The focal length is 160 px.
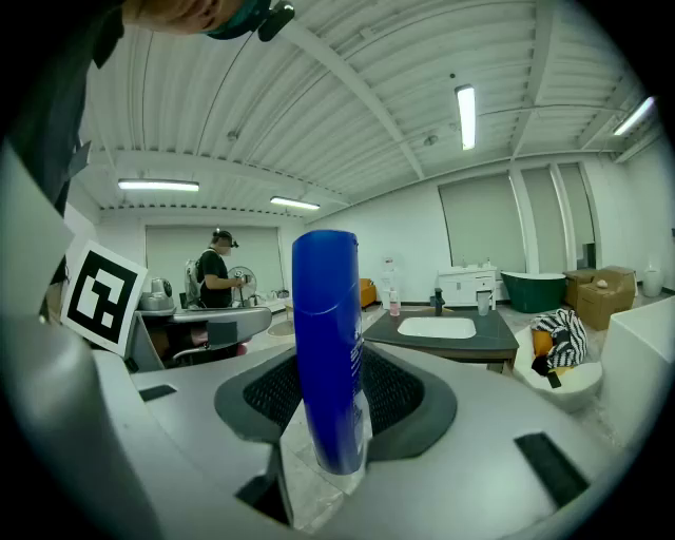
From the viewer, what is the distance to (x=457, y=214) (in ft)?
8.633

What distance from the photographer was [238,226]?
3773mm

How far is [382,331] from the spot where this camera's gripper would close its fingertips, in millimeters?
892

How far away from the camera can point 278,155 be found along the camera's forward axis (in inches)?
76.66

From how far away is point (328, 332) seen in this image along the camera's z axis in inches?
3.00

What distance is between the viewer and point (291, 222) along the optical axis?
15.736ft

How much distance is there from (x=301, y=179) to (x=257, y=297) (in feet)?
10.080

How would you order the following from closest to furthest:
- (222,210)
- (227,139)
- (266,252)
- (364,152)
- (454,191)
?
(227,139) → (364,152) → (454,191) → (222,210) → (266,252)

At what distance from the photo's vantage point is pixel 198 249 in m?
3.092

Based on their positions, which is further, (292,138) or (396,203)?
(396,203)

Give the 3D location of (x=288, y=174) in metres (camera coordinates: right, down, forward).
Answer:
(-0.867, -1.620, 2.484)

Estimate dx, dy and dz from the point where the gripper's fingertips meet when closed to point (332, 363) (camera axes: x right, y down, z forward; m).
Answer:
(0.004, -0.003, -0.030)

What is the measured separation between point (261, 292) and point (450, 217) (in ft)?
16.024

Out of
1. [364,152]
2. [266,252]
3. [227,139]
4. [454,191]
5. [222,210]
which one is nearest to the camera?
[227,139]

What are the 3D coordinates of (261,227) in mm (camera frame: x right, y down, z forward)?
(-2210, -1149, 4233)

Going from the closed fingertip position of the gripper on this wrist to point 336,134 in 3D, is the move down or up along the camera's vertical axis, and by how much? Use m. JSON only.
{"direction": "up", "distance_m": 1.783}

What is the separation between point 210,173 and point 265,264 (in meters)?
2.799

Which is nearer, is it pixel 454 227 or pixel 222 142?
pixel 222 142

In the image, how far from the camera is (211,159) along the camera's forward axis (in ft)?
5.186

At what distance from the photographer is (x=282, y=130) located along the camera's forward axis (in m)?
1.486

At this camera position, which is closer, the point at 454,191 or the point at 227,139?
the point at 227,139

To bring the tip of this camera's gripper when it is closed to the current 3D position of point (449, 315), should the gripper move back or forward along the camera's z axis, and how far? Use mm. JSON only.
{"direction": "forward", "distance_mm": 789}

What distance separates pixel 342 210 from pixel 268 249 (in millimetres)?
2393

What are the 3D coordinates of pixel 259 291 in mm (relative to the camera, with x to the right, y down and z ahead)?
(-2174, 675, 4142)

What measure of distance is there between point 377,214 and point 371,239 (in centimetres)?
62.7

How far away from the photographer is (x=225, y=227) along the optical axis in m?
3.481

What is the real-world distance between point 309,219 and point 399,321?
15.209ft
